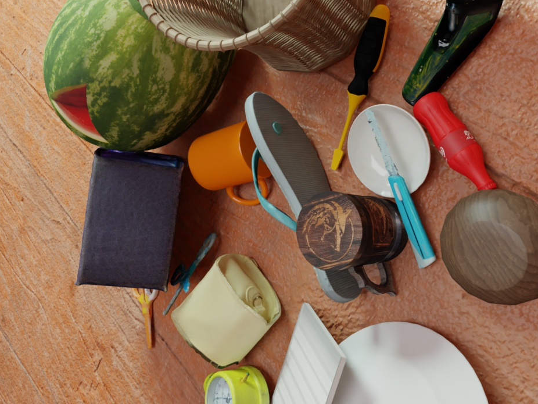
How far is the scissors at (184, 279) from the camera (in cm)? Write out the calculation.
Edge pixels: (209, 235), (166, 314)
Actual size parallel to the image plane ≈ 13.0 cm
Size in pixels = sqrt((209 - 166)^2 + (314 - 235)^2) = 90 px
Focal length ≈ 530 px
Distance = focal length * actual size / size in pixels = 530 * 13.0 / 90 = 76.6 cm
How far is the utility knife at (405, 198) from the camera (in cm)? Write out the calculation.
Edge pixels: (370, 109), (427, 266)
Actual size parallel to the image plane ≈ 18.0 cm
Size in pixels = sqrt((427 - 370)^2 + (266 - 109)^2) = 167 px
Distance = focal length * actual size / size in pixels = 530 * 18.0 / 167 = 57.1 cm
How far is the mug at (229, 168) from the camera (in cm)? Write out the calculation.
Edge pixels: (218, 129), (254, 205)
Actual size parallel to the image plane ≈ 11.2 cm
Size in pixels = sqrt((254 - 218)^2 + (205 - 129)^2) = 84 px
Distance = focal length * actual size / size in pixels = 530 * 11.2 / 84 = 70.7 cm
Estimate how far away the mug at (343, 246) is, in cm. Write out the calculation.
Edge pixels: (297, 239), (407, 239)
Actual size parallel to the image plane ≈ 11.8 cm
Size in pixels = 407 - 297 = 110 px
Distance = focal length * actual size / size in pixels = 530 * 11.8 / 110 = 56.9 cm
